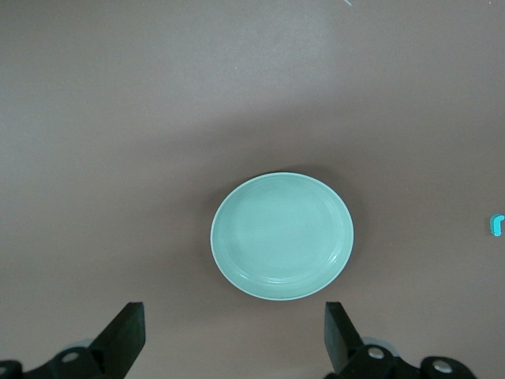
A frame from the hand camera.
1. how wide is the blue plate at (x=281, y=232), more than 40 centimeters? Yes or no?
no
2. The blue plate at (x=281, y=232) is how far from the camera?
17.4 inches
